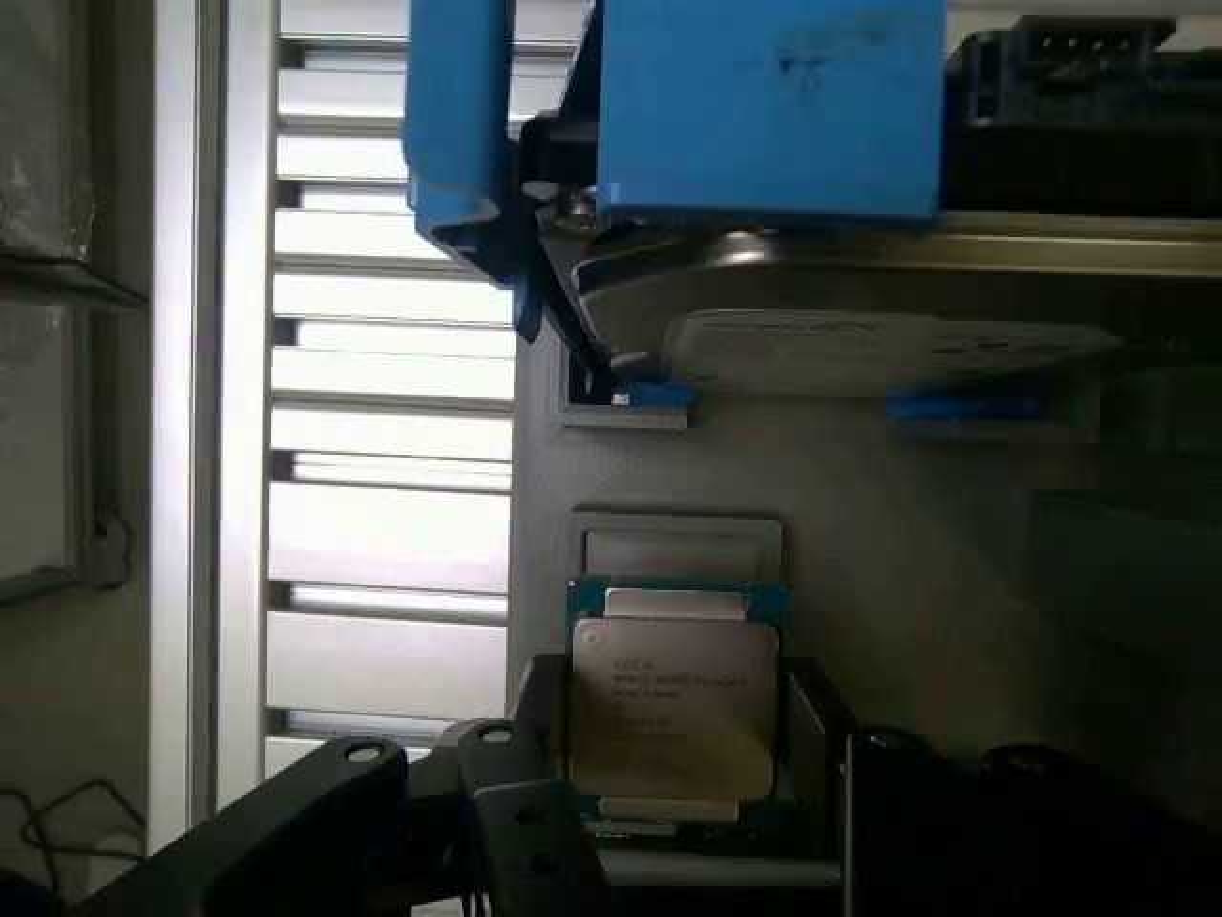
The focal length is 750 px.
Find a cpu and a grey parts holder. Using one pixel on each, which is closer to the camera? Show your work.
Cpu: at (673, 702), depth ≈ 14.1 cm
Grey parts holder: at (917, 572), depth ≈ 21.0 cm
Comparison: 14.1 < 21.0
Closer: cpu
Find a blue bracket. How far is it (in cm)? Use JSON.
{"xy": [766, 107], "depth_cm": 5.6}
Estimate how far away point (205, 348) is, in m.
0.226
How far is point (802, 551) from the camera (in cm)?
21.2
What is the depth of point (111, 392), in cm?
108.8
